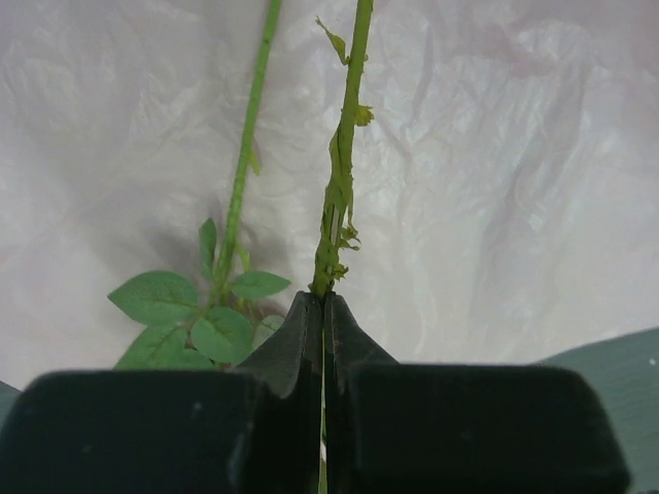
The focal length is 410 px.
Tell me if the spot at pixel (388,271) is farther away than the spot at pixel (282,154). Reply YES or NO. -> YES
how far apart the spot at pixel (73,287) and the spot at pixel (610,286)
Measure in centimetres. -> 33.2
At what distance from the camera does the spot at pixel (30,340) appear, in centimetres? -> 25.5
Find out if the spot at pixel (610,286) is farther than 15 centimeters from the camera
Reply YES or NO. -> YES
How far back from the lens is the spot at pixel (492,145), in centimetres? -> 21.6
